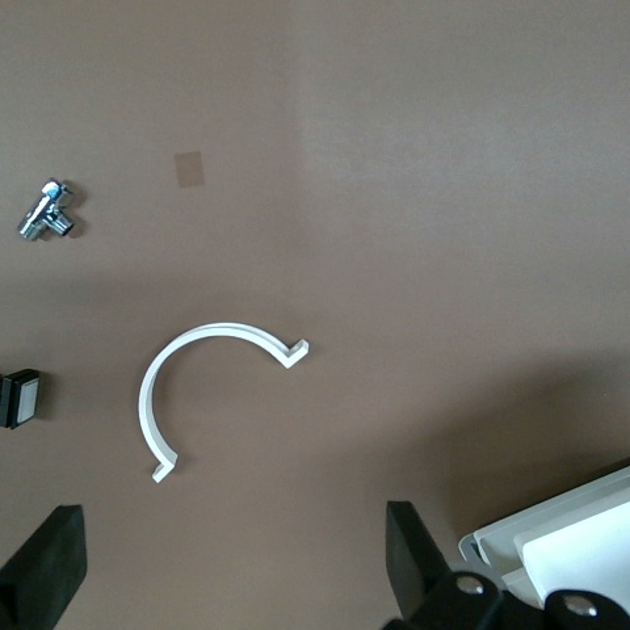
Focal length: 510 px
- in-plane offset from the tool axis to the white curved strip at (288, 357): Right: 2.6 cm, then up: 0.2 cm.
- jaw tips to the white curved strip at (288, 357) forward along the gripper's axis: 30.5 cm.
